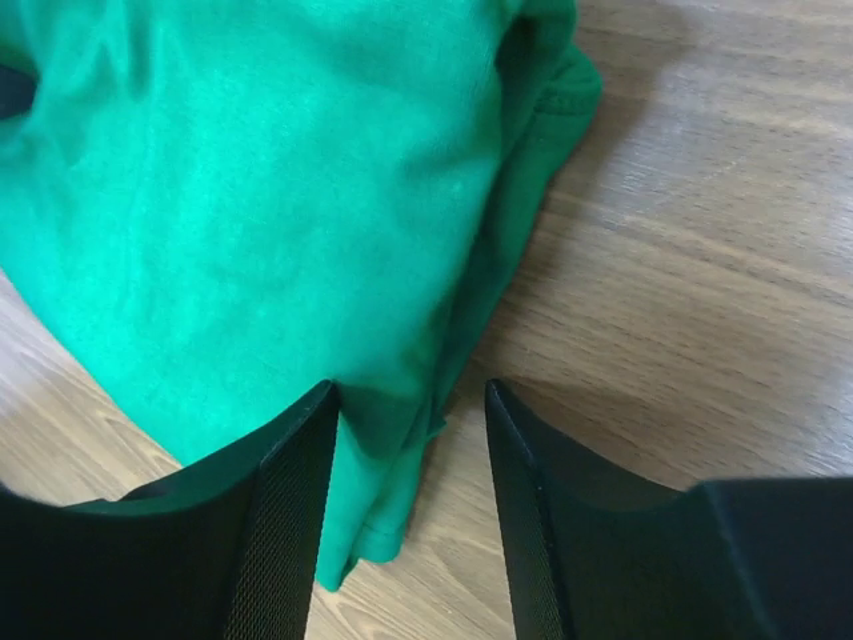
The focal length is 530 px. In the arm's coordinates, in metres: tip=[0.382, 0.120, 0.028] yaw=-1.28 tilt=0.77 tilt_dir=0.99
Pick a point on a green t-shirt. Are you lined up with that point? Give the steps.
Green t-shirt: pixel (264, 199)
Spot straight below the gripper: (408, 391)
Offset right in the image ≈ -0.041 m
Offset up in the image ≈ 0.053 m
Image right, in the arm's axes = (cos(yaw), sin(yaw)) = (cos(-1.28), sin(-1.28)) = (0.287, -0.958)
Image up, in the arm's axes = (-sin(yaw), cos(yaw)) = (0.958, 0.287)
Move = offset right * image right + offset up * image up = -0.041 * (0.287, -0.958) + 0.053 * (0.958, 0.287) = (0.039, 0.054) m
New position = tip + move = (0.382, 0.120) + (0.039, 0.054) = (0.421, 0.174) m
Distance to move = sqrt(0.039^2 + 0.054^2) = 0.067 m
Lined up (within 0.02 m)? 0.067 >= 0.02, so no
